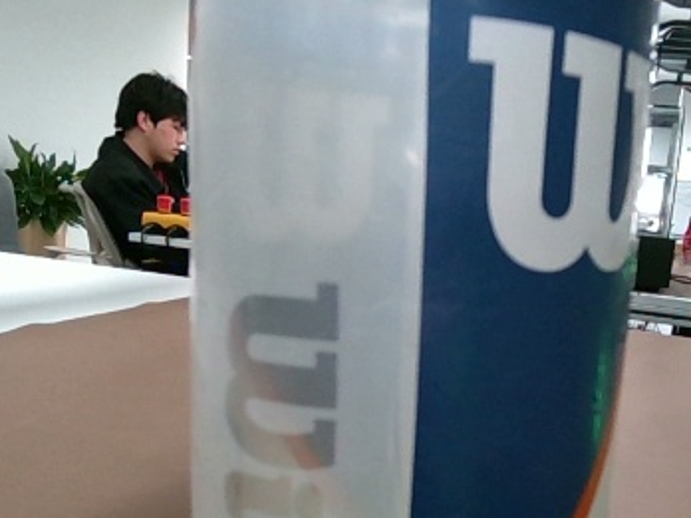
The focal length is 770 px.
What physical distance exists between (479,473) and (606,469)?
24mm

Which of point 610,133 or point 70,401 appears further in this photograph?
point 70,401

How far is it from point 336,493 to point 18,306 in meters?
0.95

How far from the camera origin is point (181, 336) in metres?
0.83

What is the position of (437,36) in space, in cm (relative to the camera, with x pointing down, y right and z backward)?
(-2.4, 1.0, -8.6)

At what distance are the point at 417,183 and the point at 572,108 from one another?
2.1 cm

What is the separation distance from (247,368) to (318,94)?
0.03 m

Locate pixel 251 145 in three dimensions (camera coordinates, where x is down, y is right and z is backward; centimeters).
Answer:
(-1.3, -1.1, -9.5)

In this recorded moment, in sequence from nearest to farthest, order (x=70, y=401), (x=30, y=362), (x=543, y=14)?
(x=543, y=14)
(x=70, y=401)
(x=30, y=362)

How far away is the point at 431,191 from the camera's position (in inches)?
3.42

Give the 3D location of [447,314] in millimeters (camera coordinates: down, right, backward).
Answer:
(6, 12, -88)

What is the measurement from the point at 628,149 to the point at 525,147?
0.058 feet

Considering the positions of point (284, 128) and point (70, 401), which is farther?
point (70, 401)

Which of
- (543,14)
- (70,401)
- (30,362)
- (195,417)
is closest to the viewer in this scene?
(543,14)

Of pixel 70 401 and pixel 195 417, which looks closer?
pixel 195 417

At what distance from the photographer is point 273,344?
0.10 m

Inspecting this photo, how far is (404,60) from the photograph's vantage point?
8.6 cm

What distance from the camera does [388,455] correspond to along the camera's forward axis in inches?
3.54

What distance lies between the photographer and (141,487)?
1.411 ft

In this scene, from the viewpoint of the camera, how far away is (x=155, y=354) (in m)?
0.74

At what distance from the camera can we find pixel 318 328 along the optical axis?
0.09m

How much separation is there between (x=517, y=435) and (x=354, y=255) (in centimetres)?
2.9

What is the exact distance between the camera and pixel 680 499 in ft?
1.47
